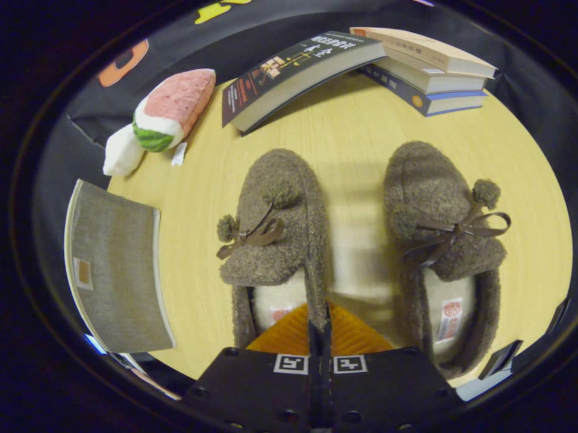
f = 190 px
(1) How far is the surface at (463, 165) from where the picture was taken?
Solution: 15.2 cm
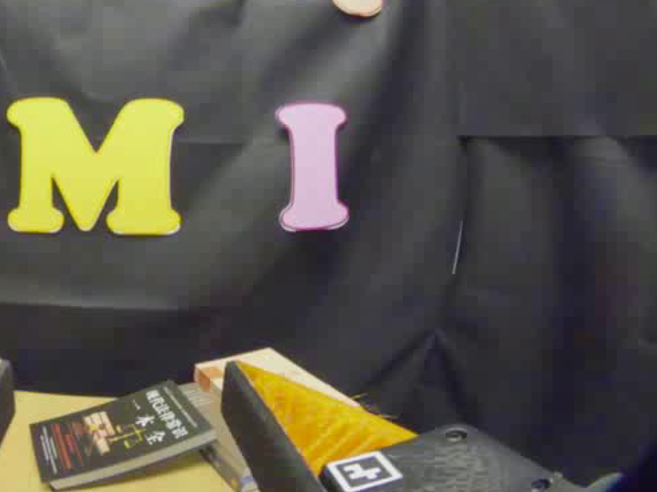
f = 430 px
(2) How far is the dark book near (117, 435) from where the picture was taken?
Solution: 52.6 cm
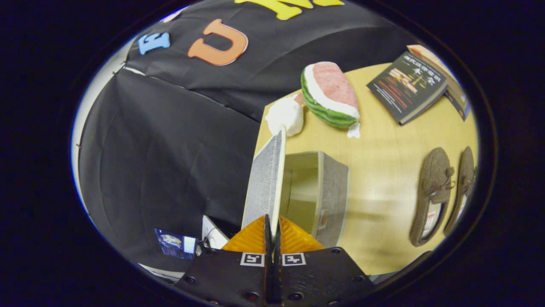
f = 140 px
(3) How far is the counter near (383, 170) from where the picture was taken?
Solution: 25.6 cm
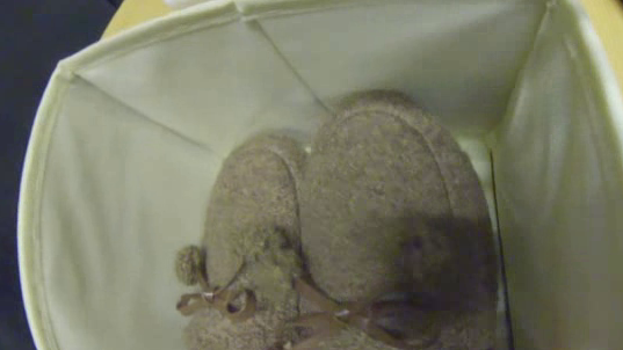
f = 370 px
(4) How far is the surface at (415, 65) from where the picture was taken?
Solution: 13.5 cm
